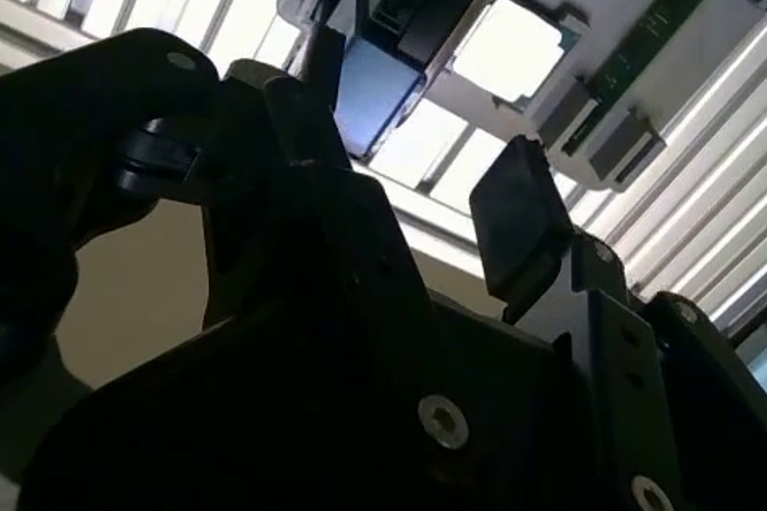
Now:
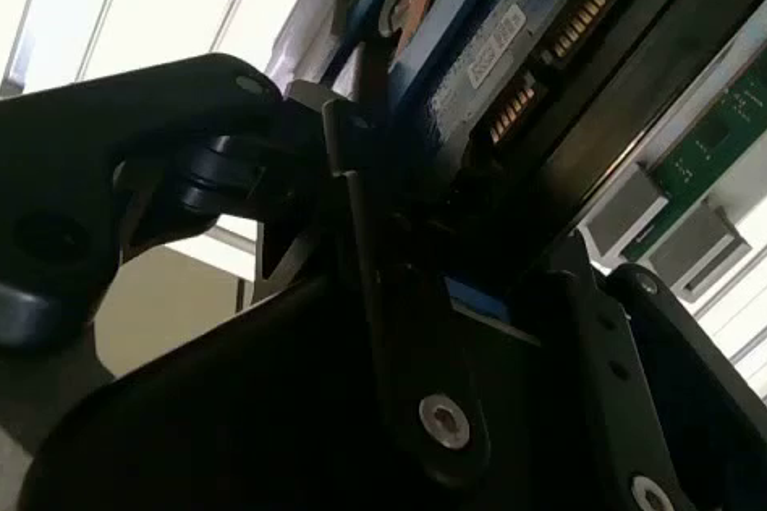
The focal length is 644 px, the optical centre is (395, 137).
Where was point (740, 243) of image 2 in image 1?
[657, 140]
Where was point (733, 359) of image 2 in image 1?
[670, 256]
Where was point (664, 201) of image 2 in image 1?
[594, 103]
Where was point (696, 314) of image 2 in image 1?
[636, 214]
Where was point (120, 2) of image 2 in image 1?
out of view
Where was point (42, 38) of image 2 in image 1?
out of view
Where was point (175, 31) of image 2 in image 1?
out of view
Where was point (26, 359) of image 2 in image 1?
on the gripper
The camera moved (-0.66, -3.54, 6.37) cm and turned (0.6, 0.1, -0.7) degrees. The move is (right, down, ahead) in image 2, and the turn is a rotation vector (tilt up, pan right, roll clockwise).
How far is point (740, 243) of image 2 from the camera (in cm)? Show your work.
In image 1: (657, 140)
Lens distortion: small
Corrected for the turn = (657, 140) rotated by (-0.6, -0.1, 0.7) degrees = (656, 150)
Parallax in y = 150 - 243 = -93 px
Pixels from centre = 150 - 137 = 13 px
Depth = (focal length · move down - pixels from centre · move ahead) / parallax = (644 · (-3.54) - 13 · 6.37) / (-93) = (-2279.76 - 82.81) / (-93) = -2362.57 / (-93) = 25.4 cm
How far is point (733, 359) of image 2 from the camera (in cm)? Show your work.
In image 1: (670, 256)
Lens distortion: small
Corrected for the turn = (670, 256) rotated by (-0.6, -0.1, 0.7) degrees = (668, 266)
Parallax in y = 266 - 359 = -93 px
Pixels from centre = 266 - 137 = 129 px
Depth = (focal length · move down - pixels from centre · move ahead) / parallax = (644 · (-3.54) - 129 · 6.37) / (-93) = (-2279.76 - 821.73) / (-93) = -3101.49 / (-93) = 33.3 cm
